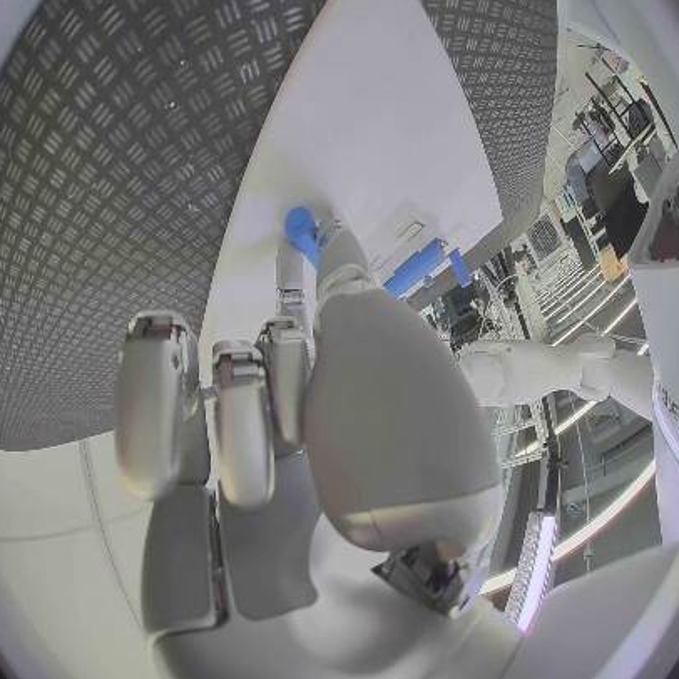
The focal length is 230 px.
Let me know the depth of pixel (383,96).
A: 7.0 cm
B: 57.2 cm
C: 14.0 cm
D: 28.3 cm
A: 7.0 cm
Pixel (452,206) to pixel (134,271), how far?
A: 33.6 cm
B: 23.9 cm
B: 23.9 cm
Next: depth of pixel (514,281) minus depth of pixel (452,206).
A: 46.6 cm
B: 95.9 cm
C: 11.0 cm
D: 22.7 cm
A: 46.6 cm
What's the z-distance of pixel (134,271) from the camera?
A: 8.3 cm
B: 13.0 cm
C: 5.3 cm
A: 8.3 cm
